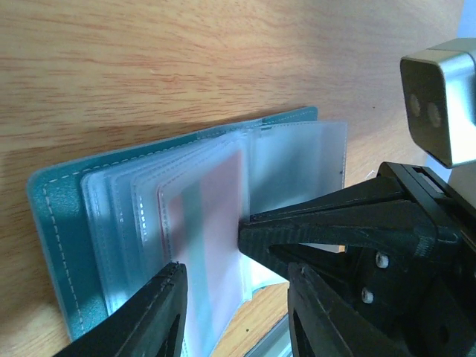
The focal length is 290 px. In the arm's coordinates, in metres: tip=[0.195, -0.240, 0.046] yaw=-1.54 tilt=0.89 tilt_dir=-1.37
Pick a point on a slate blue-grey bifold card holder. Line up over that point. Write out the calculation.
Slate blue-grey bifold card holder: pixel (117, 213)
Going straight down, the gripper lands at: (192, 254)
Error right in the image ≈ -0.023 m
Error up in the image ≈ 0.024 m
Image right, in the arm's axes = (cos(yaw), sin(yaw)) = (cos(-1.54), sin(-1.54)) = (0.031, -1.000)
Image up, in the arm's axes = (-sin(yaw), cos(yaw)) = (1.000, 0.031)
Move = error right · image right + error up · image up = -0.023 · (0.031, -1.000) + 0.024 · (1.000, 0.031) = (0.023, 0.024) m
New position = tip + move = (0.195, -0.240) + (0.023, 0.024) = (0.218, -0.216) m
Distance to move = √(0.023² + 0.024²) = 0.033 m
Lined up before the move (within 0.02 m)? 0.033 ≥ 0.02, so no
